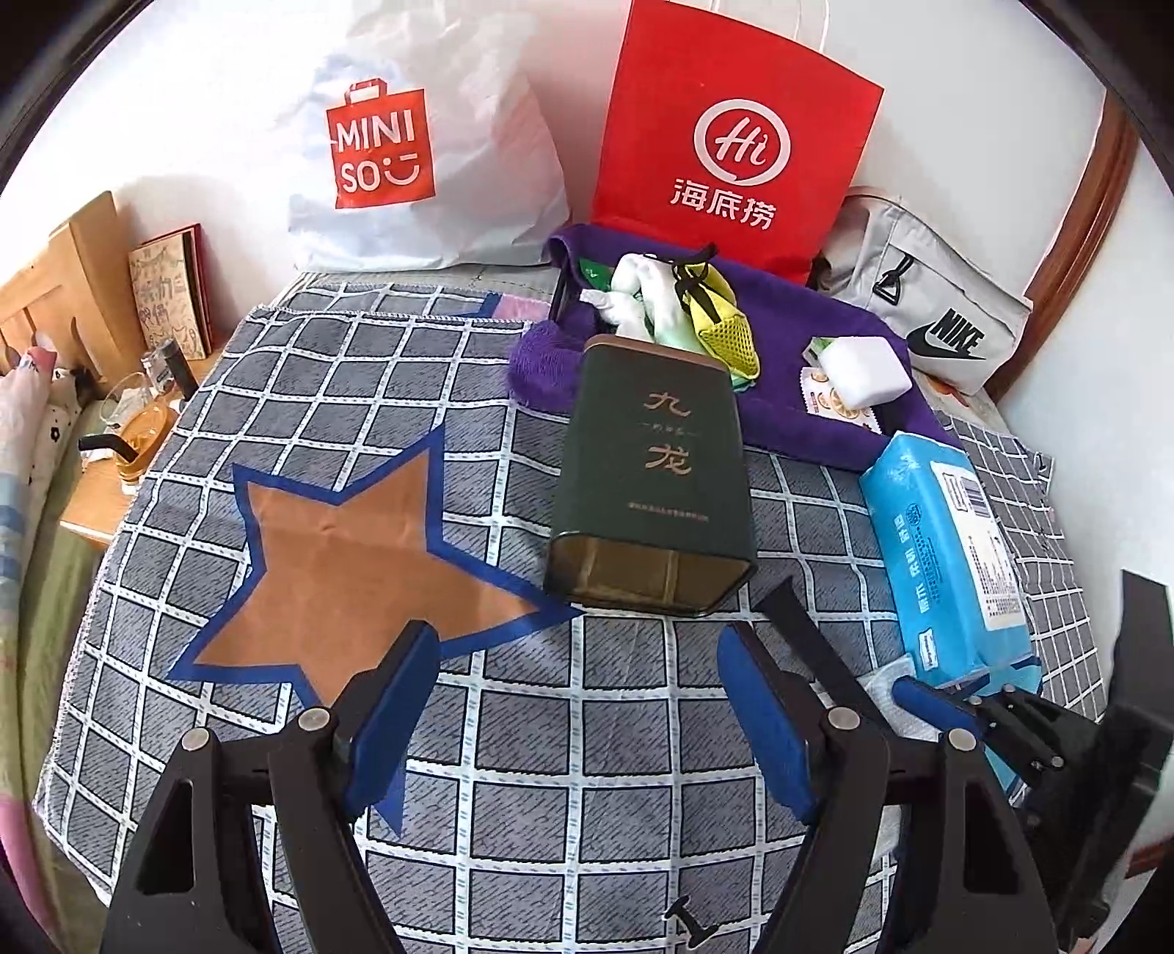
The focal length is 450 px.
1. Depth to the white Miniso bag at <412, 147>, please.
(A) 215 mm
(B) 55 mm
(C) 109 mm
(A)
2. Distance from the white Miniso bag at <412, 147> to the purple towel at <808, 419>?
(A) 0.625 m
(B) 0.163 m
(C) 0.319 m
(C)
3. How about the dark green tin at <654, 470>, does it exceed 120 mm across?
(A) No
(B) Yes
(A)
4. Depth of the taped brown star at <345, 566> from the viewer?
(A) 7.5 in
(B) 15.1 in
(A)
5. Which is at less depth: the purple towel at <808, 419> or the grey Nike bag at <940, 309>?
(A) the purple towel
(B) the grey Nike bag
(A)
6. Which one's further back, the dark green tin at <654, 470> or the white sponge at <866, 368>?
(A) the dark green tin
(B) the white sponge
(B)
